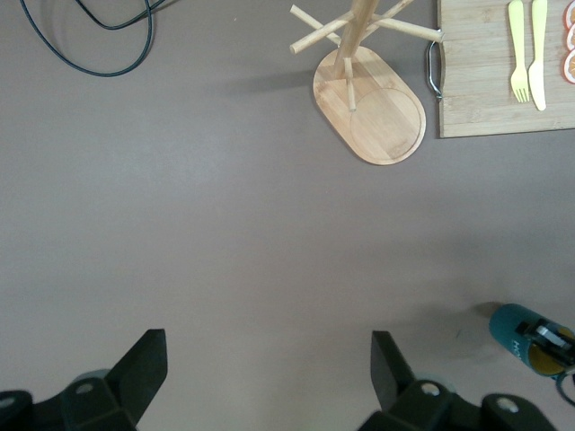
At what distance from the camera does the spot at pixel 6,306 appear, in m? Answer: About 0.665 meters.
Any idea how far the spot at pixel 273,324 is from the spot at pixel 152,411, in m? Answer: About 0.307 meters.
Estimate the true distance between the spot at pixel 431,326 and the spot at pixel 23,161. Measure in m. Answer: About 0.807 meters.
